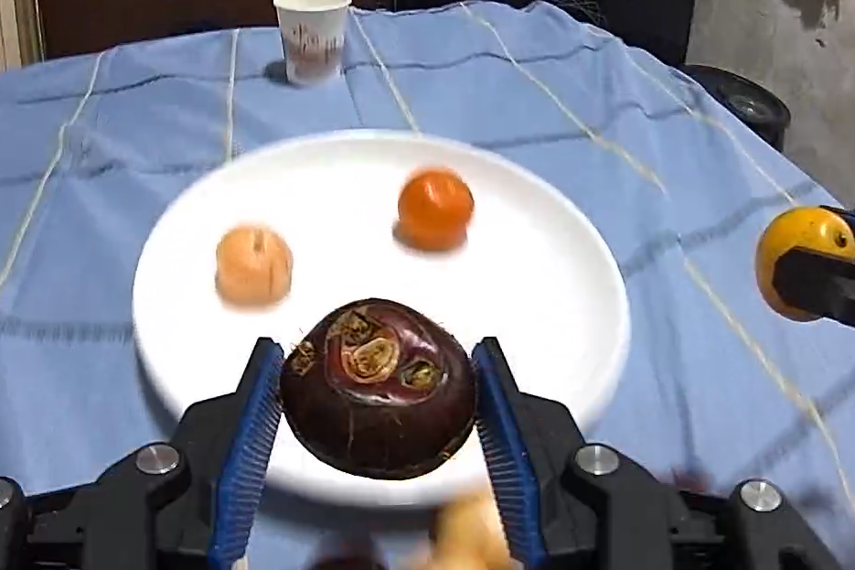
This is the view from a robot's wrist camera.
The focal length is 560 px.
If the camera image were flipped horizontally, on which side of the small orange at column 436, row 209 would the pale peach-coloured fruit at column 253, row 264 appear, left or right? Right
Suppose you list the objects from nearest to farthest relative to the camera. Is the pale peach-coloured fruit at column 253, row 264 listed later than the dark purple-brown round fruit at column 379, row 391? Yes
